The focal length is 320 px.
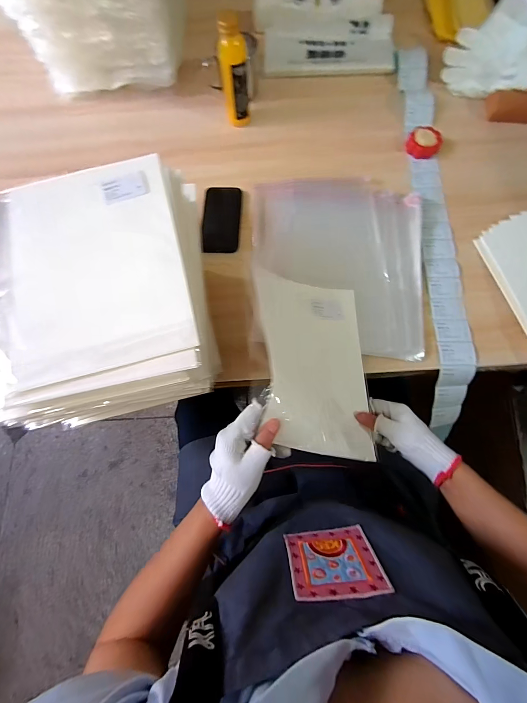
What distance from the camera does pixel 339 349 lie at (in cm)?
52.8

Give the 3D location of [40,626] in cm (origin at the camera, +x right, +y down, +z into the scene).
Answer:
(-74.1, 91.4, 104.7)

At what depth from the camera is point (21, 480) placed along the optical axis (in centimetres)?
120.3

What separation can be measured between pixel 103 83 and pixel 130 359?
74.2 centimetres

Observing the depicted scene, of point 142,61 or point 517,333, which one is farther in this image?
point 142,61

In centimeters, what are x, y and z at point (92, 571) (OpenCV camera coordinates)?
(-60.2, 77.2, 110.9)

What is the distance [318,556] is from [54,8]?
97.6cm

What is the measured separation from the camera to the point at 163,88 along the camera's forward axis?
0.722 m

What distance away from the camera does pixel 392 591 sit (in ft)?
0.827

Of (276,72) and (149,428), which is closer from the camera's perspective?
(276,72)

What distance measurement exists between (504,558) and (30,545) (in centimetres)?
143.0

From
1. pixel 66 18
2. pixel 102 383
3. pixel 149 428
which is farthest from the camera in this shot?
pixel 149 428

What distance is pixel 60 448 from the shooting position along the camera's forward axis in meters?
1.236

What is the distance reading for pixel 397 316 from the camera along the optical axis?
1.798 feet

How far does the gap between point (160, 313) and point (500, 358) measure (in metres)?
0.566

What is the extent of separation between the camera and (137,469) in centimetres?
123.3

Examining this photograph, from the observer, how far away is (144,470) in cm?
124.1

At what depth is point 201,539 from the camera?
34.4cm

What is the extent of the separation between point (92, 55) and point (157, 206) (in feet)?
1.782

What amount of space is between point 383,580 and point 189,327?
30.0 cm

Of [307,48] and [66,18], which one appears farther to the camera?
[307,48]

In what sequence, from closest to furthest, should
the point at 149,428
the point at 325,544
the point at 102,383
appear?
the point at 325,544, the point at 102,383, the point at 149,428

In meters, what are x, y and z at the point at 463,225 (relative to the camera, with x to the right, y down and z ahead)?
(0.409, -0.257, 0.645)
